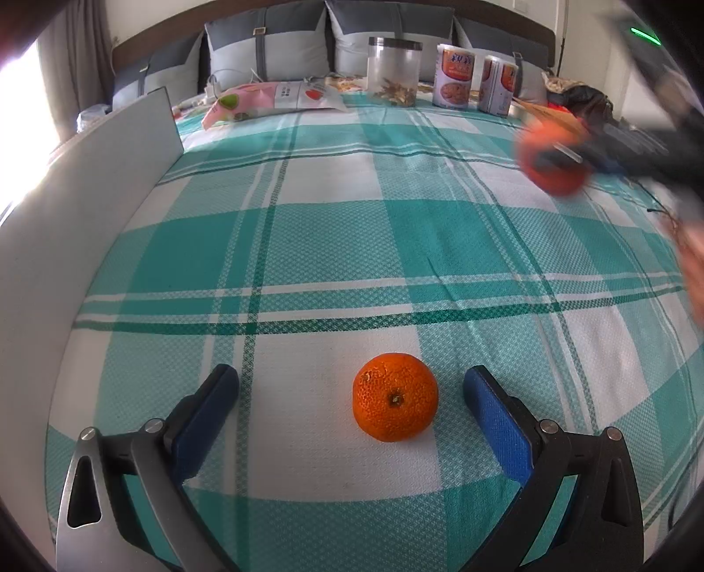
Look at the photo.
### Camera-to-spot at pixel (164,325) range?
12.6 cm.

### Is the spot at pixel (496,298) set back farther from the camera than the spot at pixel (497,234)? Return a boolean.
False

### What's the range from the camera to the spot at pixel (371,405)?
Depth: 8.5 cm.

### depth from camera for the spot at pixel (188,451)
I'd estimate 6.1 cm.

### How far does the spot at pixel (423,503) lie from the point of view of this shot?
Maybe 7.8 cm.

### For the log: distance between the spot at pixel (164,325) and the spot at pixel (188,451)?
About 8.9 cm.

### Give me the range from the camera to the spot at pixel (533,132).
The camera is 13.6 cm from the spot at pixel (533,132).

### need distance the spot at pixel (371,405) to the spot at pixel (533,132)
That's roughly 20.4 cm.

